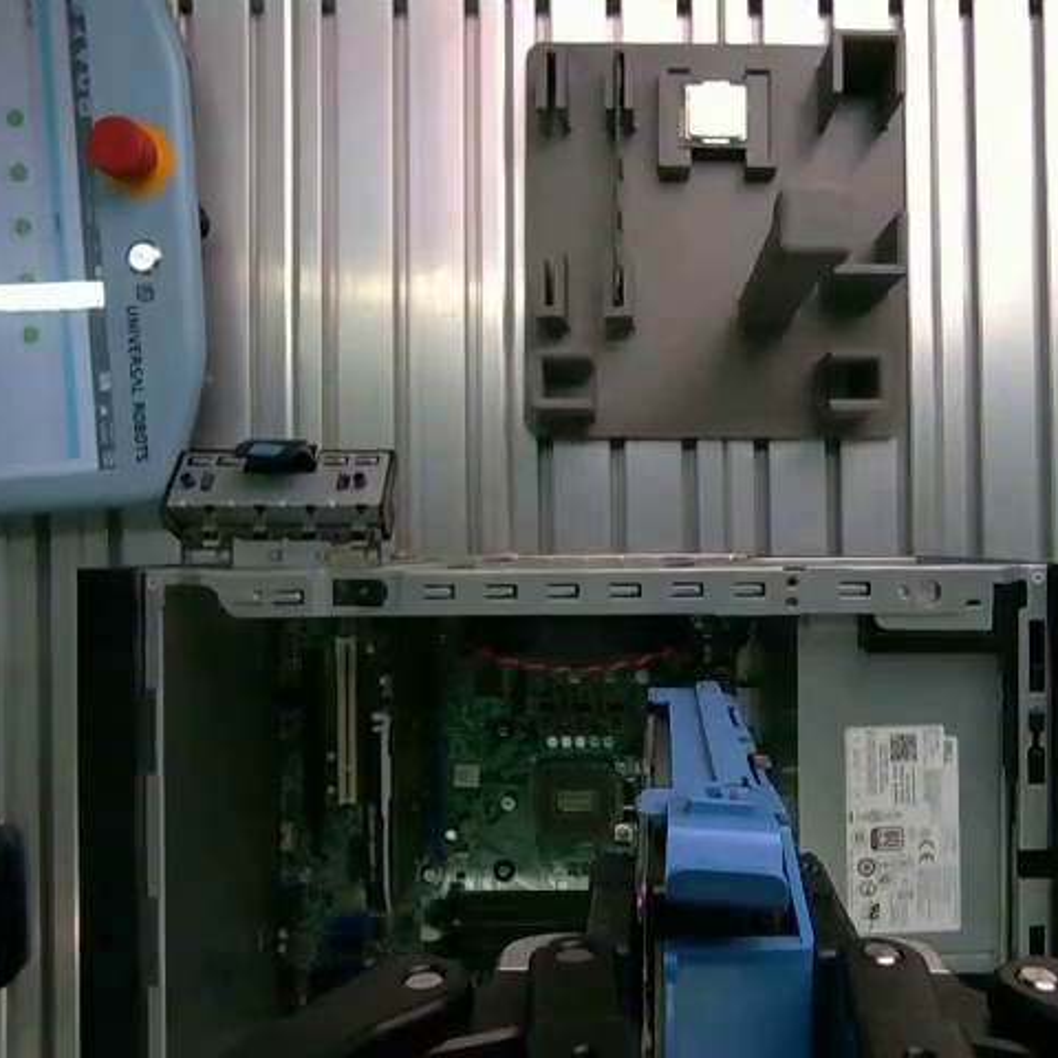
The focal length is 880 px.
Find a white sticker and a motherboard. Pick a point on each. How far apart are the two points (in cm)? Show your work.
White sticker: at (900, 818), depth ≈ 32.5 cm
Motherboard: at (530, 759), depth ≈ 46.2 cm
Offset across the image ≈ 15.9 cm
Depth offset = 46.2 - 32.5 = 13.7 cm
Distance = sqrt(offset across the image^2 + depth offset^2) = sqrt(15.9^2 + 13.7^2) = 21.0 cm
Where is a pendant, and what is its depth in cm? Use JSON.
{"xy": [62, 243], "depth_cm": 44.0}
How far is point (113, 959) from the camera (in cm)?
30.7
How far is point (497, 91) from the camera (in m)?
0.481
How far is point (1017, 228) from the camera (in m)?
0.487
